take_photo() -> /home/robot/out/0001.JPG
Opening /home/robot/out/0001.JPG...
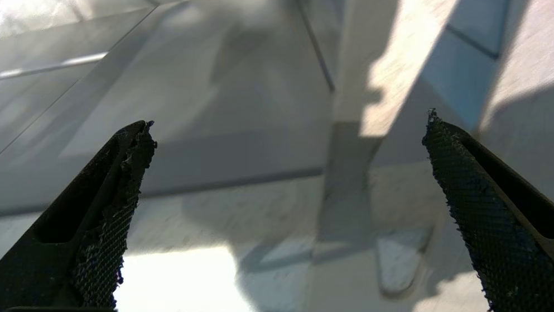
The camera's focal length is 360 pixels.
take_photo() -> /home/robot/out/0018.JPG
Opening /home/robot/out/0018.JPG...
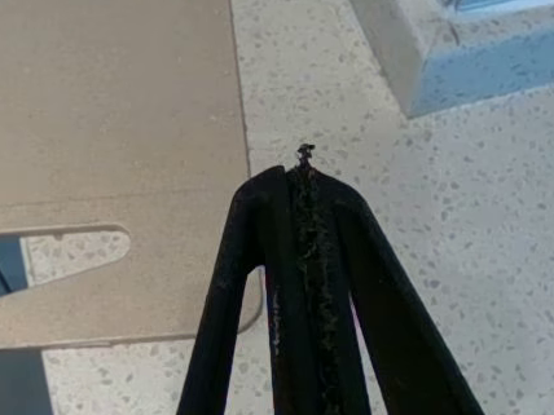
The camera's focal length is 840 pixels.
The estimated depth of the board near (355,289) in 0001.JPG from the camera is 18 cm.
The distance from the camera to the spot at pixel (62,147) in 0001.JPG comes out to 30 cm.
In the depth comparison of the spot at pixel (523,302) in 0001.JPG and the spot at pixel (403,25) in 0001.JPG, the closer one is the spot at pixel (523,302) in 0001.JPG.
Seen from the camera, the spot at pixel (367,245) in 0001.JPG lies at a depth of 16 cm.
